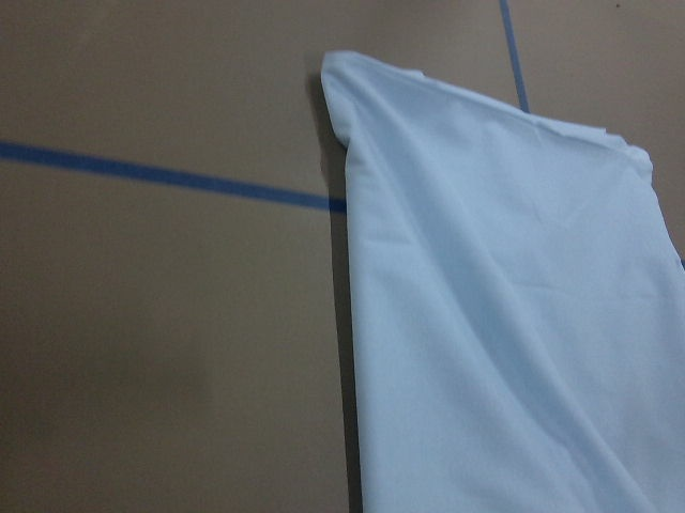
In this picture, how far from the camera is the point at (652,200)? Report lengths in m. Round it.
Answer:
0.46 metres.
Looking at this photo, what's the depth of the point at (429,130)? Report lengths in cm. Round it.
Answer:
36 centimetres.
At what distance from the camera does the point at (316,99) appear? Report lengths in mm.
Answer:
330 millimetres.
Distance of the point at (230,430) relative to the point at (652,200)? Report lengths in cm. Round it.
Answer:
43 centimetres.
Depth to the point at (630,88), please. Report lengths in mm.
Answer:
515 millimetres.
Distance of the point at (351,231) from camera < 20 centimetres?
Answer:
No.
